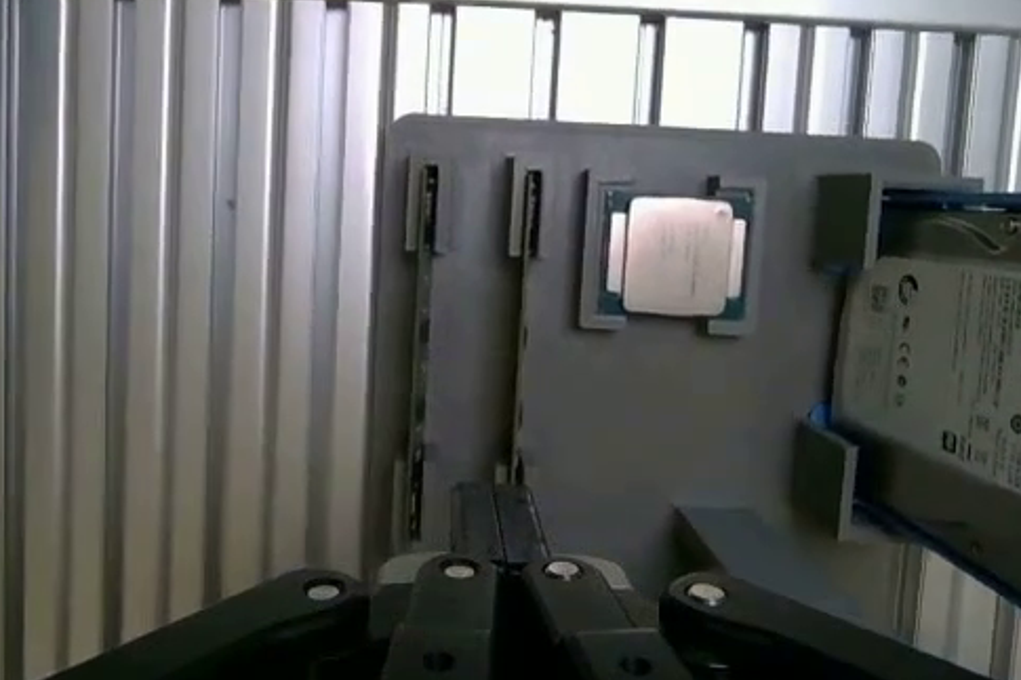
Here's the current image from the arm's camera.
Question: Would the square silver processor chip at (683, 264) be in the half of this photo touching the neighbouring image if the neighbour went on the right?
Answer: yes

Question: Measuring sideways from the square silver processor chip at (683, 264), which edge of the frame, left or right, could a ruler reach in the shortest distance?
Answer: right

